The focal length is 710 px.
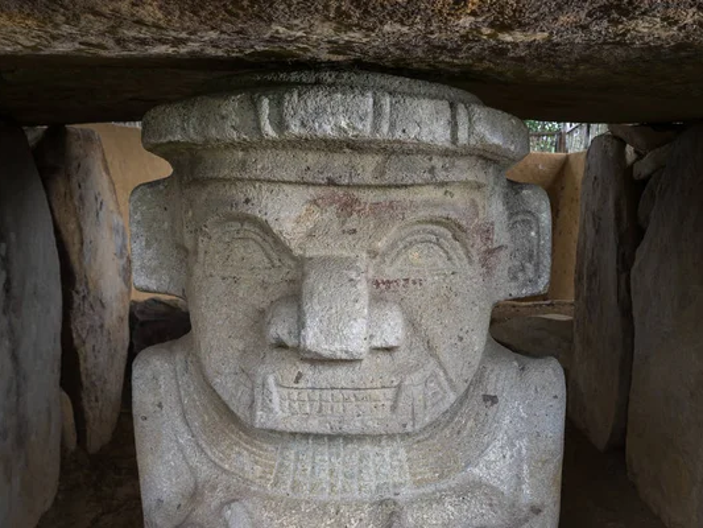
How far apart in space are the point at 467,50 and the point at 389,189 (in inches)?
16.8

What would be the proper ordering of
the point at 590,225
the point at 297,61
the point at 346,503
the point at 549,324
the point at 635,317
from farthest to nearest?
the point at 549,324
the point at 590,225
the point at 635,317
the point at 346,503
the point at 297,61

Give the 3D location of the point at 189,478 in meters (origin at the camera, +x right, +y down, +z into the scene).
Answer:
(-0.40, 0.53, 1.77)

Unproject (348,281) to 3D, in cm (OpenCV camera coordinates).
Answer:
(-1, 4, 154)

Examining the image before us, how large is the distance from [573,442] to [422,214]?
2.01 metres

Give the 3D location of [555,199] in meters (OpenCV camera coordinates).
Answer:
(2.04, -0.64, 7.05)

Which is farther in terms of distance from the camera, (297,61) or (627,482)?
(627,482)

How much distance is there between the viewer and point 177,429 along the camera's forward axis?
180 centimetres

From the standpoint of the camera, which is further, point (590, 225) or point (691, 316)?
point (590, 225)

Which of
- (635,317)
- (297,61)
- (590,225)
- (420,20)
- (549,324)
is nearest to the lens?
(420,20)

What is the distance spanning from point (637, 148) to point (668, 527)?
144cm

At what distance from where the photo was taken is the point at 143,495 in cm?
181

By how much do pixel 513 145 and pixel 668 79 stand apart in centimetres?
34

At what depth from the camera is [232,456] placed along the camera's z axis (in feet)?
5.66

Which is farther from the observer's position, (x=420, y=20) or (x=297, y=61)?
(x=297, y=61)

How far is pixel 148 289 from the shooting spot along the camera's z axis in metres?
1.90

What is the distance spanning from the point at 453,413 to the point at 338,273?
50cm

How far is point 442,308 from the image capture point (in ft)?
5.45

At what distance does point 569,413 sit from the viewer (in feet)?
11.1

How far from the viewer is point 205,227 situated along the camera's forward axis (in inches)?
65.8

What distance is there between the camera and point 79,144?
299 cm

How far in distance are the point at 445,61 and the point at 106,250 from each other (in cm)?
228

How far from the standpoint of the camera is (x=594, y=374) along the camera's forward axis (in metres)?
3.11
